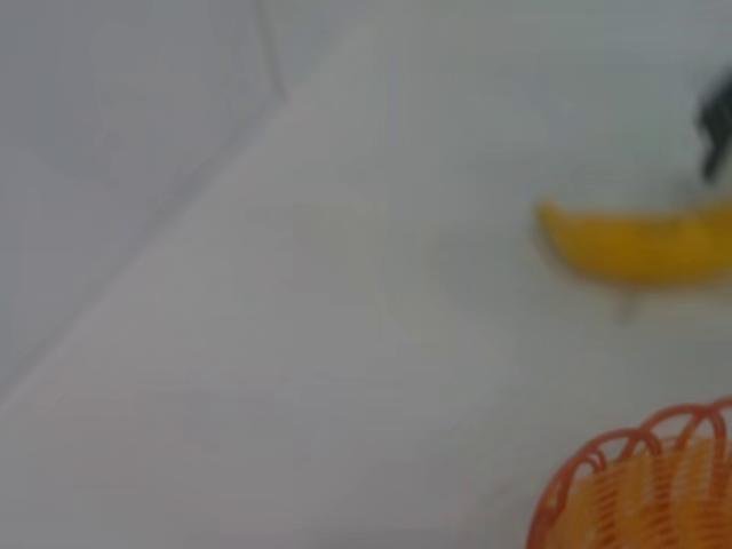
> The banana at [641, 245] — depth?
~0.401 m
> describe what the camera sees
A blurry view of a pale surface with a yellow banana at the right edge, part of an orange-red woven basket in the bottom right corner, and a dark object at the upper right edge.
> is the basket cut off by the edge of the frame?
Yes, it runs off the bottom right corner.
